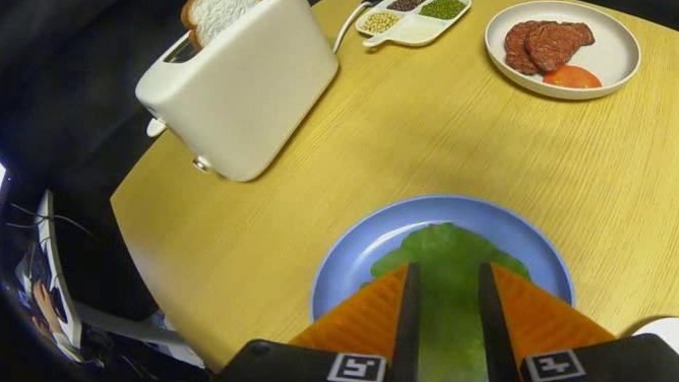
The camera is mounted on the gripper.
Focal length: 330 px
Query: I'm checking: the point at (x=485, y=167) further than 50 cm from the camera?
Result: no
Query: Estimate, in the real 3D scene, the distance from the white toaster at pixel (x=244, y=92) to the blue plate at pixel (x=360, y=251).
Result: About 20.8 cm, straight-line.
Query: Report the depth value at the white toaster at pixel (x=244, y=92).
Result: Maybe 32.1 cm.
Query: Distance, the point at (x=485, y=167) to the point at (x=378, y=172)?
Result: Close to 10.5 cm.
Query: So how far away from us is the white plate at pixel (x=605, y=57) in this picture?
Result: Roughly 27.6 cm.
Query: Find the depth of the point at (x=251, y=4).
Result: About 30.9 cm.
